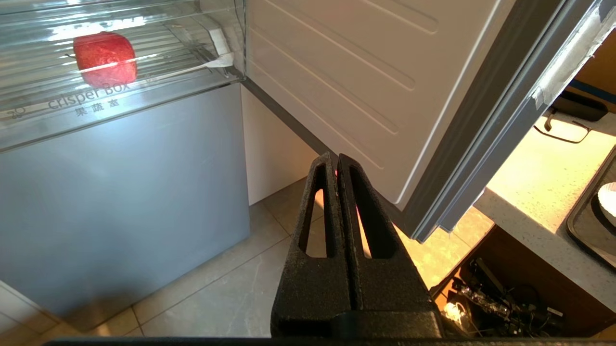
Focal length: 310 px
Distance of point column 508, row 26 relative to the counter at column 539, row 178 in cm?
roughly 29.1 cm
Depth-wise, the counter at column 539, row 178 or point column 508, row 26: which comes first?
point column 508, row 26
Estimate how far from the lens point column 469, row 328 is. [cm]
roughly 102.6 cm
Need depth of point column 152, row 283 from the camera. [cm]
roughly 100.0 cm
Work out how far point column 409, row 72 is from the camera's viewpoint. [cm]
roughly 28.2 cm
